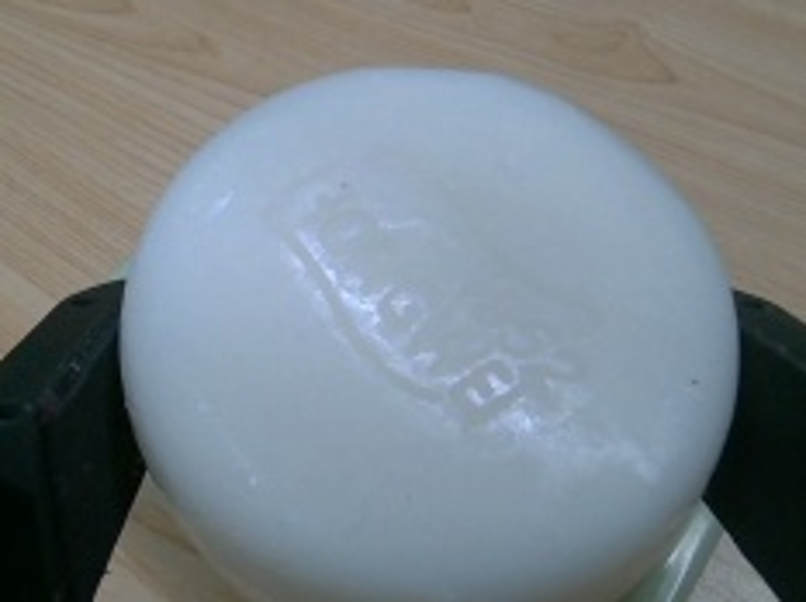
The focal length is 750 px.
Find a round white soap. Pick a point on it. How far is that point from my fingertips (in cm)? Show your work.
Where the fingertips would meet: pixel (404, 344), depth ≈ 11.2 cm
Round white soap: pixel (430, 330), depth ≈ 7.0 cm
Ahead = object depth − fingertip depth = 7.0 − 11.2 = -4.2 cm
Right of the fingertips ≈ -0.1 cm
Down from the fingertips ≈ -0.4 cm
Straight-line distance = √(ahead² + right² + down²) = √((-4.2)² + (-0.1)² + (-0.4)²) = 4.2 cm
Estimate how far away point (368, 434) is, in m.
0.067
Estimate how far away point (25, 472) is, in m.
0.066
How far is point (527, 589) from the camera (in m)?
0.064
